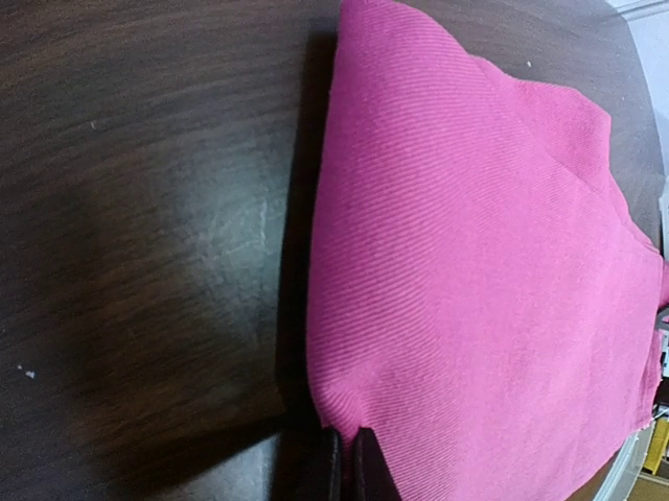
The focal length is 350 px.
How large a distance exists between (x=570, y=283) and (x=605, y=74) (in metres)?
0.284

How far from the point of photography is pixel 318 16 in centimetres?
9.9

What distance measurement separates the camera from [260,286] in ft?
0.311

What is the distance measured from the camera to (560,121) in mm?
153

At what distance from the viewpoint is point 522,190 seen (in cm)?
13.3

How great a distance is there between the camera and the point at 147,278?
0.079 m

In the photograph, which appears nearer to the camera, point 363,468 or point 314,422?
point 363,468

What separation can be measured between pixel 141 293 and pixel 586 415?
27.7cm

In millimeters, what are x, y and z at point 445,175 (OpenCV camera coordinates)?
(31, -26, 100)

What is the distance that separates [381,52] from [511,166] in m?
0.073

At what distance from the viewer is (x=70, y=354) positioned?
0.223 ft

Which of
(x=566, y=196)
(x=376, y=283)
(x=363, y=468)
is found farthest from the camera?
(x=566, y=196)

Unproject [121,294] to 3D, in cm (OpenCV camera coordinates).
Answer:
(-5.5, 0.8, 7.5)

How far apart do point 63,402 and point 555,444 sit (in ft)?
0.808

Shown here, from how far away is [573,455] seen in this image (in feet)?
0.621

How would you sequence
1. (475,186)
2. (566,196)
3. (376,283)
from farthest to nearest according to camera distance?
(566,196) > (475,186) > (376,283)

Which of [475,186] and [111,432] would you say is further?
[475,186]

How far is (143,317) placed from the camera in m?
0.078

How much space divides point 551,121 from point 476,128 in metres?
0.076

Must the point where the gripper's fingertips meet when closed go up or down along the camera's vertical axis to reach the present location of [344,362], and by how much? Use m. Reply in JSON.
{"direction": "up", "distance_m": 0.026}

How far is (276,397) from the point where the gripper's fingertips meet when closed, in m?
0.025

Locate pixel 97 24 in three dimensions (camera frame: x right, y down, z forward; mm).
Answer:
(-67, -65, 65)

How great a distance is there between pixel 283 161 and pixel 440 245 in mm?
52

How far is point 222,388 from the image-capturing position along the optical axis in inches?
3.52

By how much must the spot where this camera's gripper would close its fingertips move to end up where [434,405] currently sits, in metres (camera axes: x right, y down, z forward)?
(0.029, -0.006, 0.013)

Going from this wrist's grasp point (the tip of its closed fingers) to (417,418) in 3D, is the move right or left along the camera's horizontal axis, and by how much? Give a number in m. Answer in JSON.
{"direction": "right", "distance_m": 0.023}

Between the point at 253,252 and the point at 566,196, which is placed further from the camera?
the point at 566,196
